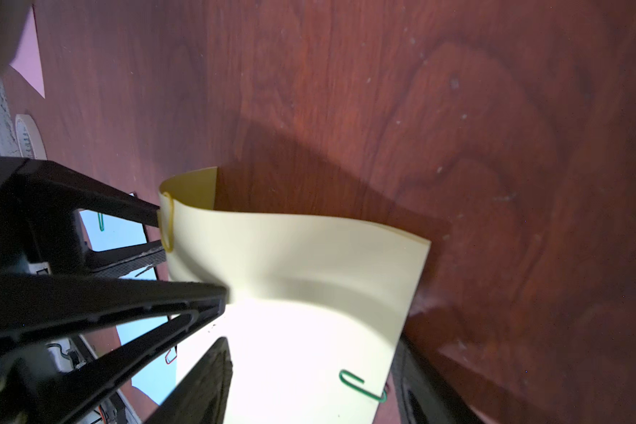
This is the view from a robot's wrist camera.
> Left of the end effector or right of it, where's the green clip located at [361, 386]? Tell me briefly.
The green clip located at [361, 386] is positioned to the gripper's right.
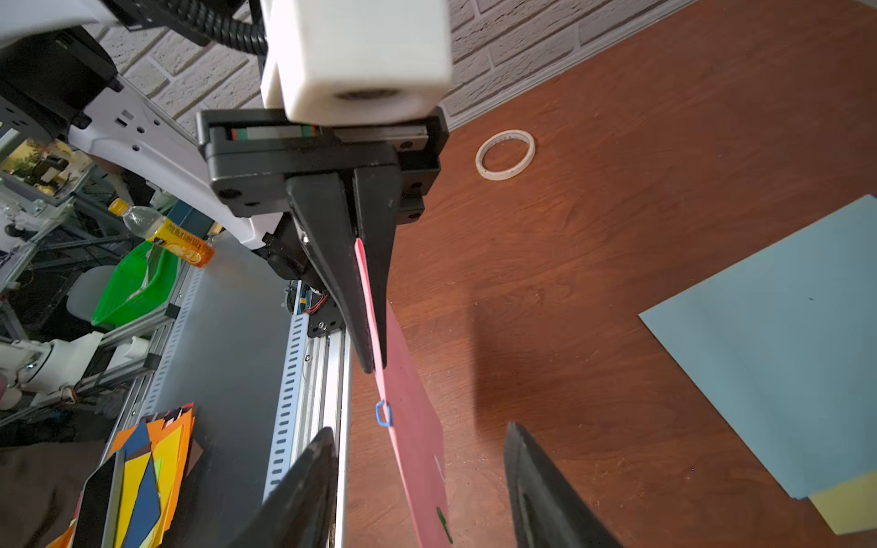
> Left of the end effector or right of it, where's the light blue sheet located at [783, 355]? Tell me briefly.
The light blue sheet located at [783, 355] is positioned to the gripper's right.
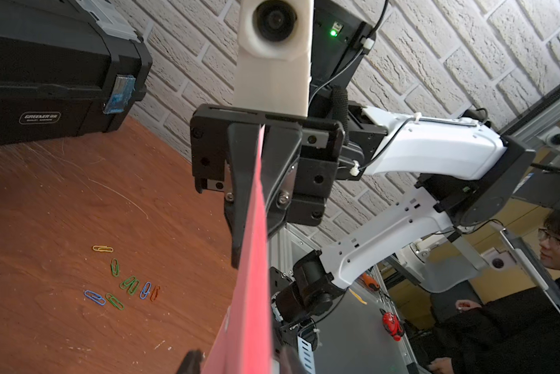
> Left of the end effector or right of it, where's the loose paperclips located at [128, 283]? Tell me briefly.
The loose paperclips located at [128, 283] is positioned to the gripper's left.
